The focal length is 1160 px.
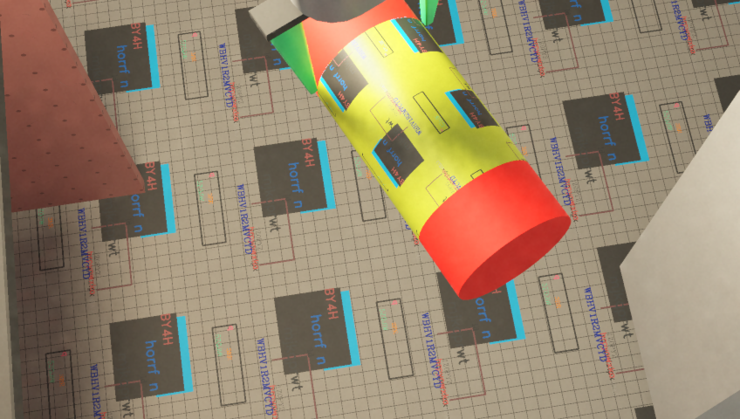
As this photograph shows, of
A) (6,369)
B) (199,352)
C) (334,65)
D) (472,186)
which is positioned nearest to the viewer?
(472,186)

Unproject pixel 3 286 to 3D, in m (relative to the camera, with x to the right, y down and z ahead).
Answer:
(-0.311, 0.066, 0.987)

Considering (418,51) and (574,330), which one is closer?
(418,51)

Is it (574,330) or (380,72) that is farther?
(574,330)

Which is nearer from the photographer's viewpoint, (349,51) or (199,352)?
(349,51)

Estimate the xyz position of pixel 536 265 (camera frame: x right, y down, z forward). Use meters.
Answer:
(0.253, 0.086, 1.771)

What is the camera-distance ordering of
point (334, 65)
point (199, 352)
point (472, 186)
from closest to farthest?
point (472, 186) → point (334, 65) → point (199, 352)

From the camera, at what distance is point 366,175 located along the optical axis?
71.74 inches

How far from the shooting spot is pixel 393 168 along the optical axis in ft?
2.132

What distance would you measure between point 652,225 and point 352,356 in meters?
0.480

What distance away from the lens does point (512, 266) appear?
66.0cm

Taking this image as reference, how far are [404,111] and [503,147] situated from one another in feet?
0.192

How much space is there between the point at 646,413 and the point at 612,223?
0.966 ft

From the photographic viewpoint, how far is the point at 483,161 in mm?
632

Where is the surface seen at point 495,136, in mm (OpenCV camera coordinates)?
(70, -40, 646)

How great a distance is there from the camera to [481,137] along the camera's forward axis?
64.0cm

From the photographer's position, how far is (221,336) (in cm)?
173.8

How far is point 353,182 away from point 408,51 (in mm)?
1159

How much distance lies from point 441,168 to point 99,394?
1.199 metres

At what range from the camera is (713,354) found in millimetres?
1389

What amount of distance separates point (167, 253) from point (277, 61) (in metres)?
0.364

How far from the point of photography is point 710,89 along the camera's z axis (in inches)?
73.52

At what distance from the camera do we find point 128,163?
1699 mm
